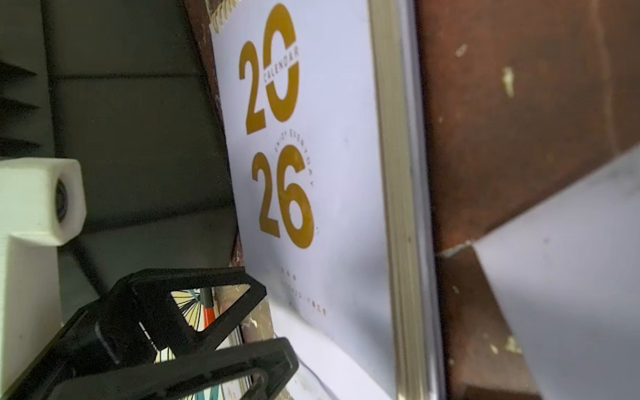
I want the one farther from the camera, the surface at (404,286) or the surface at (557,140). Answer in a sentence.
=> Of the two, the surface at (404,286) and the surface at (557,140), the farther is the surface at (404,286).
Estimate the distance that separates the surface at (283,284) and the surface at (576,77). Answer in a sentence.
=> Between the surface at (283,284) and the surface at (576,77), the distance is 6 in.
What's the 3D distance the surface at (557,140) to the surface at (404,286)? Answer in a sentence.
=> In the real scene, the surface at (557,140) and the surface at (404,286) are separated by 2 in, point to point.
What's the spatial distance between the surface at (587,354) and the surface at (420,150)? Answer in a sentence.
=> From the surface at (587,354) to the surface at (420,150) it is 2 in.
